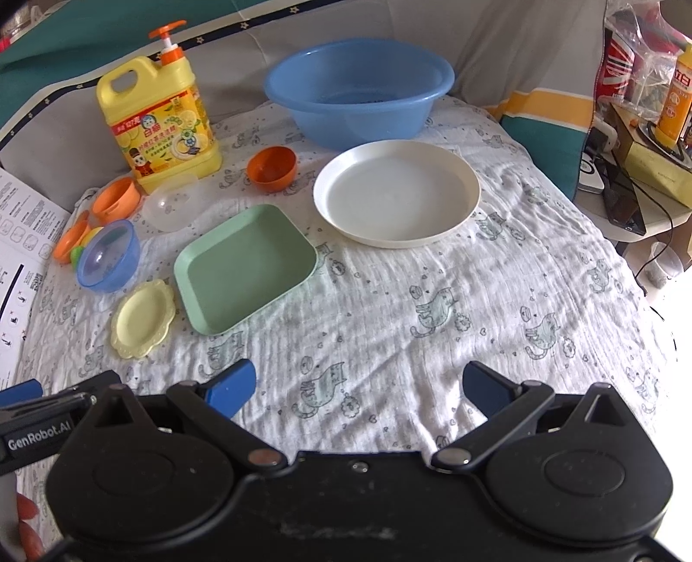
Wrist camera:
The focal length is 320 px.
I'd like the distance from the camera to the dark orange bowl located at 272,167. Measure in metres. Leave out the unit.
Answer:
0.398
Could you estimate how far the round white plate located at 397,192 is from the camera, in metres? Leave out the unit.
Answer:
0.366
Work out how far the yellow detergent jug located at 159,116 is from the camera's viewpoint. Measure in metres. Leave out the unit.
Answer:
0.341
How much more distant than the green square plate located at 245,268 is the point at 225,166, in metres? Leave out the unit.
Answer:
0.125
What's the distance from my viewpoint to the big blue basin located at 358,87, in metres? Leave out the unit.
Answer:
0.511
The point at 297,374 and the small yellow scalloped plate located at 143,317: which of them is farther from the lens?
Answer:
small yellow scalloped plate located at 143,317
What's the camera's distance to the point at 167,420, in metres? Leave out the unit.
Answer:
0.075
